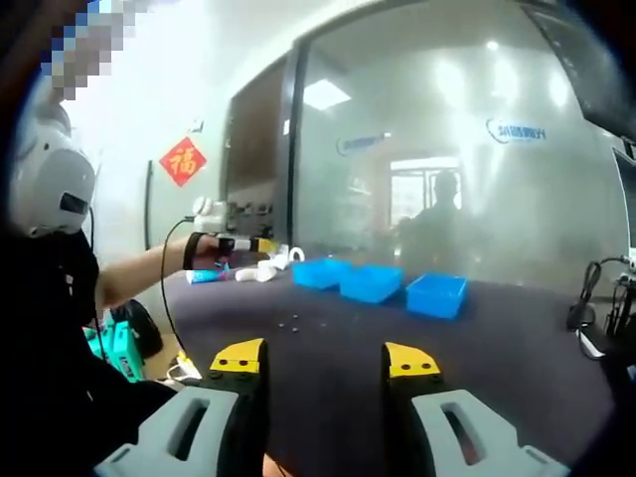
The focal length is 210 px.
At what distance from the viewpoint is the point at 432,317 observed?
14.29 inches

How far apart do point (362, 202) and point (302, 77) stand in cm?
91.2

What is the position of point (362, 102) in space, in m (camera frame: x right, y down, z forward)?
(0.144, -0.622, 0.763)

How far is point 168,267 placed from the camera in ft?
1.046

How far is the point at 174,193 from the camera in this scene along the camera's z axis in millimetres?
1366

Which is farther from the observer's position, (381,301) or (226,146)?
(226,146)

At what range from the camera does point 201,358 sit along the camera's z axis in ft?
0.747

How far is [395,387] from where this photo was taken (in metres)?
0.066

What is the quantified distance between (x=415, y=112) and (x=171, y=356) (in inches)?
78.18

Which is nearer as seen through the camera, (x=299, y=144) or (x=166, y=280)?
(x=166, y=280)

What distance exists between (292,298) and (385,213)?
0.483 meters

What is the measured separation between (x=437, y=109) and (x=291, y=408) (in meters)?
0.880

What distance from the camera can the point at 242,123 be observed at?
149.9 cm

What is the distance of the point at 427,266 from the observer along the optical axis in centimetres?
69.1

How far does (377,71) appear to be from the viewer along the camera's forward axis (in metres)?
0.681

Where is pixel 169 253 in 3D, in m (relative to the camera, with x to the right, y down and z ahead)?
(-0.308, 0.018, 0.320)

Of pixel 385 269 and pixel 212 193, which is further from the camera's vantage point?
pixel 212 193
